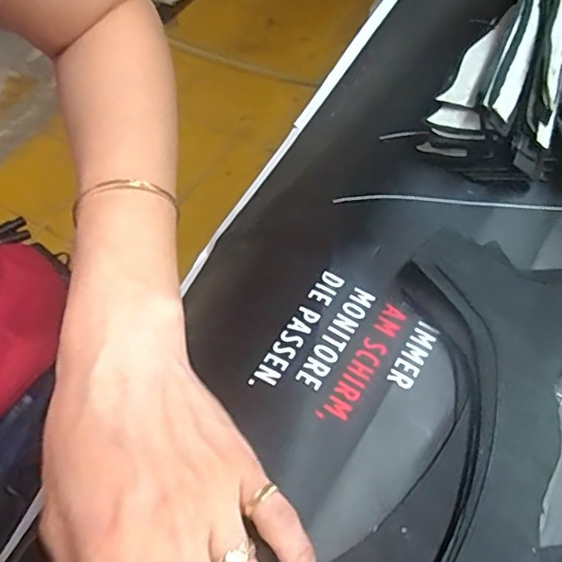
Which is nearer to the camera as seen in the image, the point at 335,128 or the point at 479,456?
the point at 479,456

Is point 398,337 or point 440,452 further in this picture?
point 398,337

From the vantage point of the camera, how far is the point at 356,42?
64.9 cm

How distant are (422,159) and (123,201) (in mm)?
171

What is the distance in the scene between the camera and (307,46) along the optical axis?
4.629ft

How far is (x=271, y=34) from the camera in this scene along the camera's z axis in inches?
57.66

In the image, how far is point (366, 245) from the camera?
0.318 metres

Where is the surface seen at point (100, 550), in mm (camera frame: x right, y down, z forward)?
(-58, 89, 212)

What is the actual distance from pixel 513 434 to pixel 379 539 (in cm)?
7.3

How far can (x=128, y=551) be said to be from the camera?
212 millimetres

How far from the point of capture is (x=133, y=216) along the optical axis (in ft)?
0.946

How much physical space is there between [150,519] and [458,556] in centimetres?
11.9

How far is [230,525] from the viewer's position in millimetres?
231

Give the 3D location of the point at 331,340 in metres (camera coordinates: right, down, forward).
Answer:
(0.027, 0.029, 0.292)

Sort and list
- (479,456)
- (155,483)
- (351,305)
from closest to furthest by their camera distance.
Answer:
(155,483), (479,456), (351,305)

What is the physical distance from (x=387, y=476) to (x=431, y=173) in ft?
0.574

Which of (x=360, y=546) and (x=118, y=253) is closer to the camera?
(x=360, y=546)

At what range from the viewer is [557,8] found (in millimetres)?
309

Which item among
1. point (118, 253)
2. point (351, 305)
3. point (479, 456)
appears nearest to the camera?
point (479, 456)

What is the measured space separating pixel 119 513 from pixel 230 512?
0.040 m

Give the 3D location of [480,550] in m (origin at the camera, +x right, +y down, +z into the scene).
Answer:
(0.081, 0.108, 0.229)

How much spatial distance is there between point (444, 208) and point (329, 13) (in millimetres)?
1289

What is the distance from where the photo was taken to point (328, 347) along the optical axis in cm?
29.0
